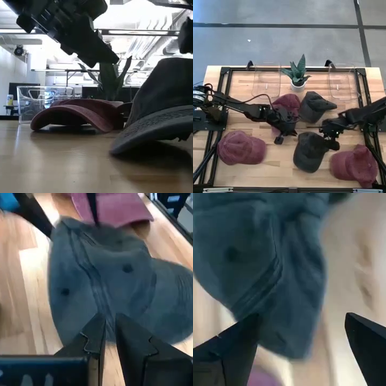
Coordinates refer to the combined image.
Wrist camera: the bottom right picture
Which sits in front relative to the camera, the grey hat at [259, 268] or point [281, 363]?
grey hat at [259, 268]
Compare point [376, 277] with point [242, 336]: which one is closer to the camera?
point [242, 336]
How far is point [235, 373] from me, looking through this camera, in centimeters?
6.9
